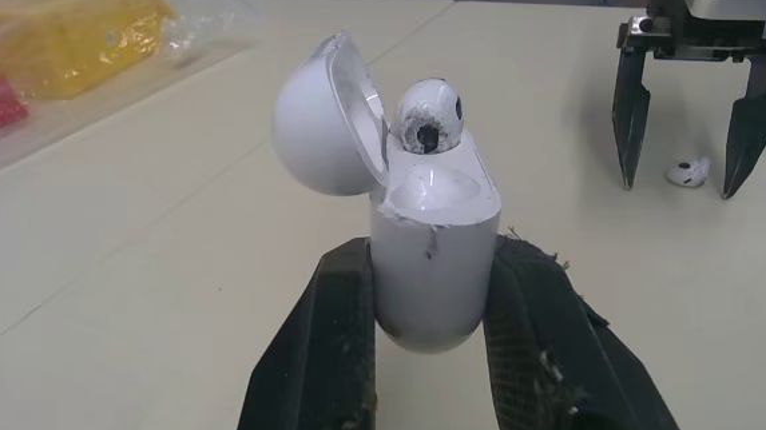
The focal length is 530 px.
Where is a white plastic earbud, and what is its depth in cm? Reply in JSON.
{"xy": [429, 116], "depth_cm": 7.9}
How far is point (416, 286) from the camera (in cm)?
7.9
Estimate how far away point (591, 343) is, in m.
0.065
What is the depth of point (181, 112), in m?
0.420
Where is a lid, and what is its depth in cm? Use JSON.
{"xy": [332, 130], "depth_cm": 7.4}
